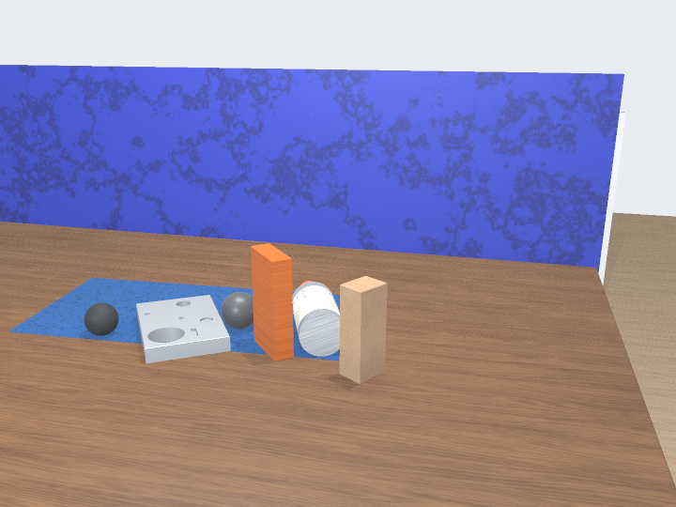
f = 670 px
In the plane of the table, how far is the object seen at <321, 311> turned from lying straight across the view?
81 deg.
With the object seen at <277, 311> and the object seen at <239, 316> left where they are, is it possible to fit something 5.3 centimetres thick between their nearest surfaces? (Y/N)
N.
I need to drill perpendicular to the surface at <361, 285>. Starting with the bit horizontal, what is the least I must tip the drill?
90 deg.
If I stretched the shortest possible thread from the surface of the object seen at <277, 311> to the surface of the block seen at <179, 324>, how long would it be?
3.9 centimetres.
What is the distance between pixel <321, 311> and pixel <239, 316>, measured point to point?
14.3 centimetres.
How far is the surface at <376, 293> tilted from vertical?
1 deg.
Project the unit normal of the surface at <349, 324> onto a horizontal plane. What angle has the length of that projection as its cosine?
0 deg.
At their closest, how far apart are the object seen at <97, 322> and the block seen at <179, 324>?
2.8 centimetres.
